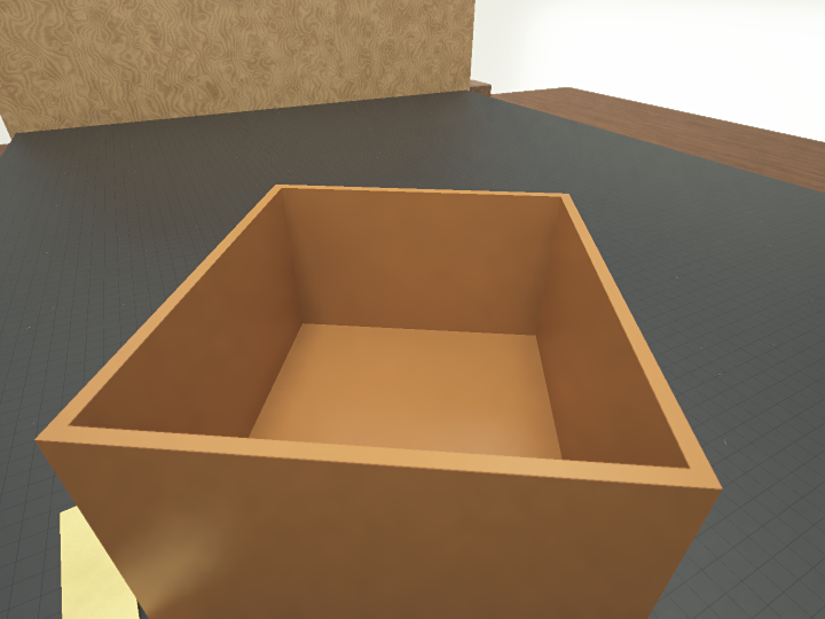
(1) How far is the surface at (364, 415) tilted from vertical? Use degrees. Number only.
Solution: 90
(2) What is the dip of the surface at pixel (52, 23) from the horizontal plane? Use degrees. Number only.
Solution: 90
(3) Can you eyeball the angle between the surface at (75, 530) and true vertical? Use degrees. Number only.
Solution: 90
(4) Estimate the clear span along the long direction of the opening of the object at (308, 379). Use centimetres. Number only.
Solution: 23
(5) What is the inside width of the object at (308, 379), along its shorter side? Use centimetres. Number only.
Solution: 20
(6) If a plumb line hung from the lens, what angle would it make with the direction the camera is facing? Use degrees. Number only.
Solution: 56
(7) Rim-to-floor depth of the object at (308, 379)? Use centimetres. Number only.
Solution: 12
